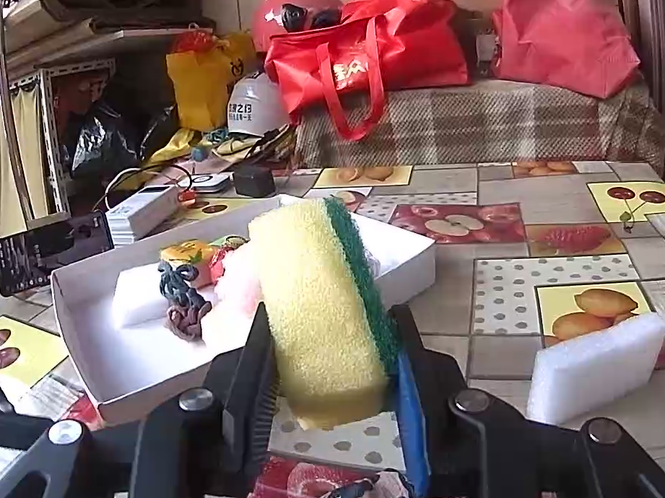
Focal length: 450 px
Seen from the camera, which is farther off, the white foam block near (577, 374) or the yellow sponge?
white foam block

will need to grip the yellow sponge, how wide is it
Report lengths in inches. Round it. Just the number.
1

